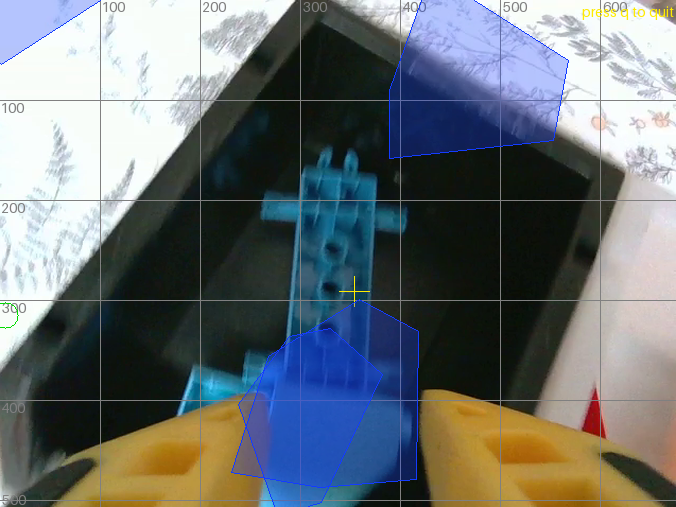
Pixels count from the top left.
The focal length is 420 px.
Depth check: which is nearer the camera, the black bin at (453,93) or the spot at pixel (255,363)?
The black bin at (453,93)
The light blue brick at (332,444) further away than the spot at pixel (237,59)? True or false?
False
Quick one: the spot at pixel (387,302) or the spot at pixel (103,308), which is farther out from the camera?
The spot at pixel (387,302)
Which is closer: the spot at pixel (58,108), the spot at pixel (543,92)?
The spot at pixel (58,108)
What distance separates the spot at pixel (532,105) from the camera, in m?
0.230 m
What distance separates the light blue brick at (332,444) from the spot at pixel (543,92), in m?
0.221 m
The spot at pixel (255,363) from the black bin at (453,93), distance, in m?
0.117 m
